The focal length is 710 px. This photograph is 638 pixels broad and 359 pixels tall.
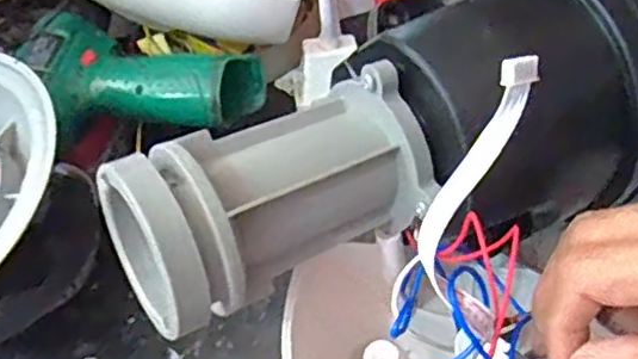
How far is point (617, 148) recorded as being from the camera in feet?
1.029

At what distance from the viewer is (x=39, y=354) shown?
425 millimetres

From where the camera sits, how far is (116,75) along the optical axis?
0.467m

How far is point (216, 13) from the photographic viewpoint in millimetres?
455

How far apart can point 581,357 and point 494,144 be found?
0.083 meters

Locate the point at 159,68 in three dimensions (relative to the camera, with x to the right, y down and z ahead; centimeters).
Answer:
(-9.8, -7.1, 46.3)

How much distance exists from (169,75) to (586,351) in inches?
12.24

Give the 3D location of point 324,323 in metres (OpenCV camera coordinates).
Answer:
(0.005, 0.066, 0.338)

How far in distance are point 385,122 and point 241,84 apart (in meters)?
0.201

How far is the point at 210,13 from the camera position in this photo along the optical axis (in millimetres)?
455

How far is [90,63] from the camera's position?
0.481 m

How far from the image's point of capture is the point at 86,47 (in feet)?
1.612

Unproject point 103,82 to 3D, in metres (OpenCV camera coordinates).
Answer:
(-0.132, -0.062, 0.466)

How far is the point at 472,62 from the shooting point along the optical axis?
27.6 centimetres

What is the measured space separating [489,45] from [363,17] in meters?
0.353

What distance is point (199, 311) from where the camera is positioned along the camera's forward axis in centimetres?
25.4
